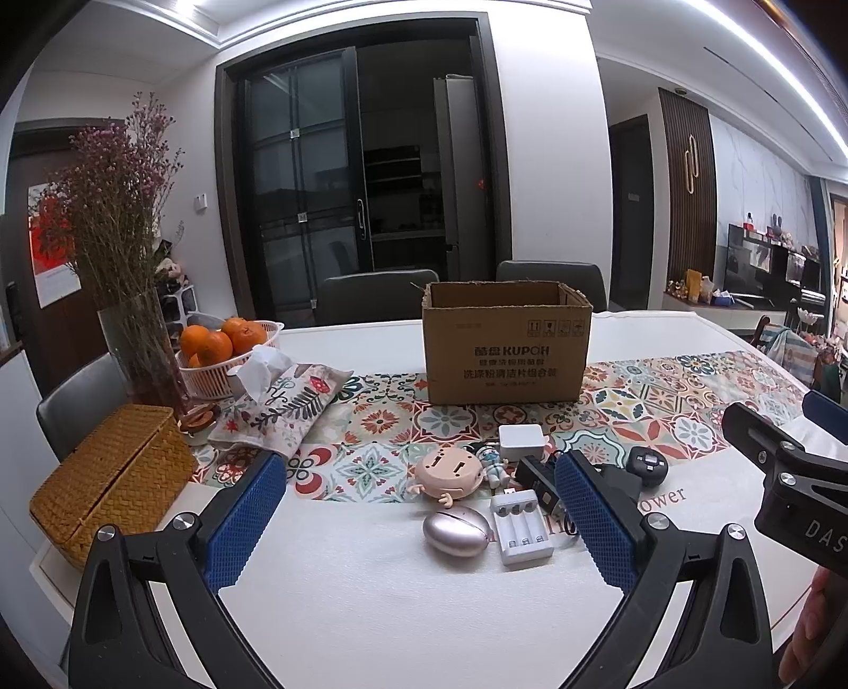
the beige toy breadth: 0.07 meters
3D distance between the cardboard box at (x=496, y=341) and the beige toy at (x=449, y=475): 0.19 meters
